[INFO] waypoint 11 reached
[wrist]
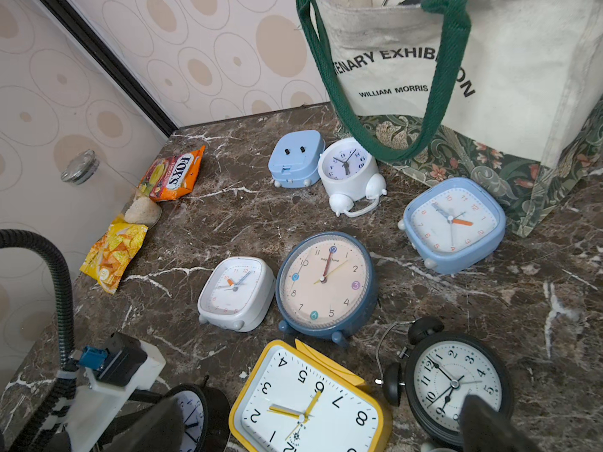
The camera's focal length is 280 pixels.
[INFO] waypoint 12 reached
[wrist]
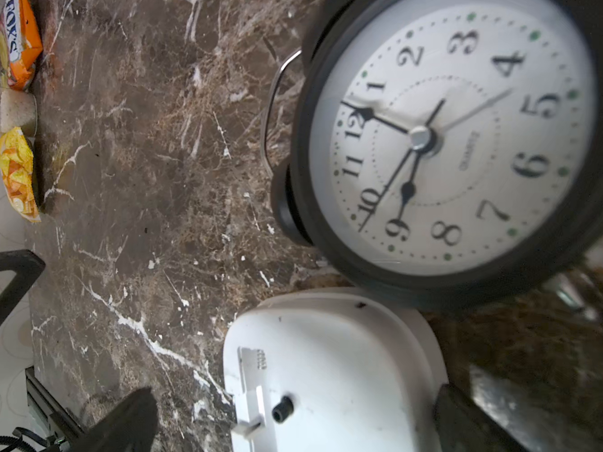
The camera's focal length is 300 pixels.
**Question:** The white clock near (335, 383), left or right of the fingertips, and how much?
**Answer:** 0.5 inches to the right

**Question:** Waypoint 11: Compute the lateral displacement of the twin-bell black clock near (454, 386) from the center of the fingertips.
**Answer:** 4.3 inches to the right

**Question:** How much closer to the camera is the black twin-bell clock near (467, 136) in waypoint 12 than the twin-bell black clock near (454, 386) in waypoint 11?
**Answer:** 6.3 inches

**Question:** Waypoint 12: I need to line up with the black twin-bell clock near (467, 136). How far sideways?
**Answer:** 1.7 inches to the right

